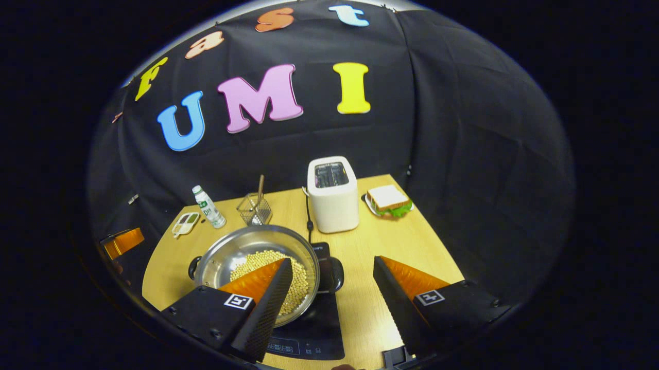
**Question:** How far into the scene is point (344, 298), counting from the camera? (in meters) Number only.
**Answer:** 0.269

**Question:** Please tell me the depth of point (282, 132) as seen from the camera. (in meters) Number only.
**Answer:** 0.644

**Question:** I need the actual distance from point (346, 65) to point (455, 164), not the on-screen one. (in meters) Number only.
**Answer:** 0.845

